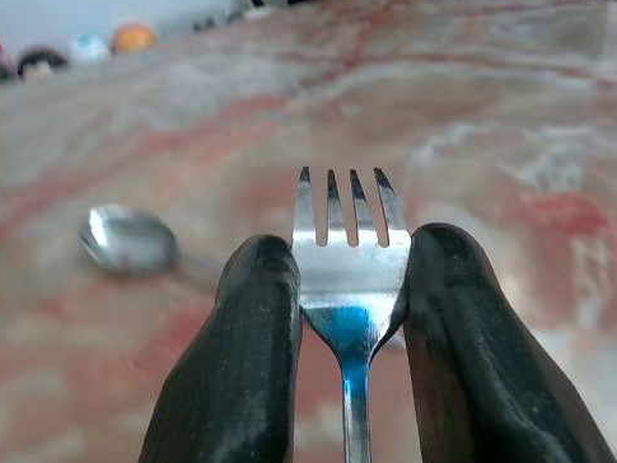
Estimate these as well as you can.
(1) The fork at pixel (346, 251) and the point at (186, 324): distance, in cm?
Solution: 15.1 centimeters
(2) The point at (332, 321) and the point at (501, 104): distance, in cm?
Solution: 32.6 centimeters
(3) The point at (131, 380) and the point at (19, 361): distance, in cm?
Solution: 6.1 centimeters
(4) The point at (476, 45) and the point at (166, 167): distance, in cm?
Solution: 32.1 centimeters
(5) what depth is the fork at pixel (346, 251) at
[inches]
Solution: 4.1 inches
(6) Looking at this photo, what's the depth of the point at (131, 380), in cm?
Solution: 21.4 centimeters
